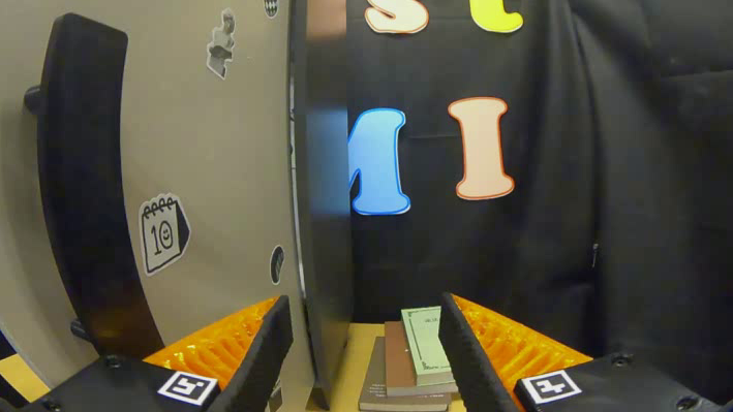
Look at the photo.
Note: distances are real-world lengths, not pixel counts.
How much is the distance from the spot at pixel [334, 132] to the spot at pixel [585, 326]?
87.3 centimeters
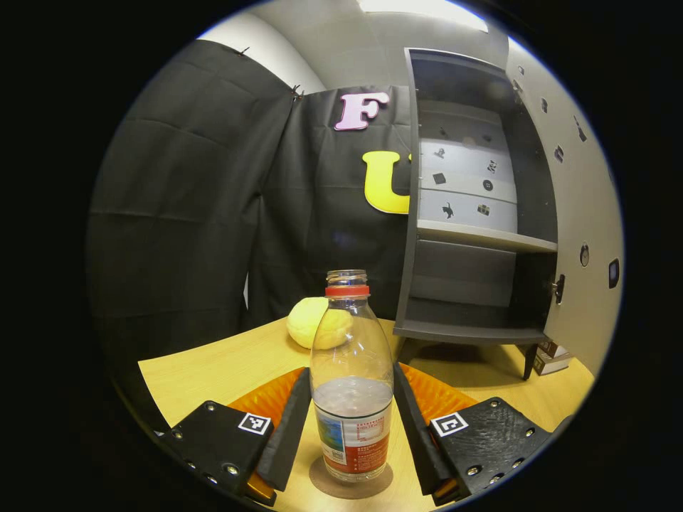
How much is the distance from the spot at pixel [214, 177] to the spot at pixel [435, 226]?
87.7 centimeters
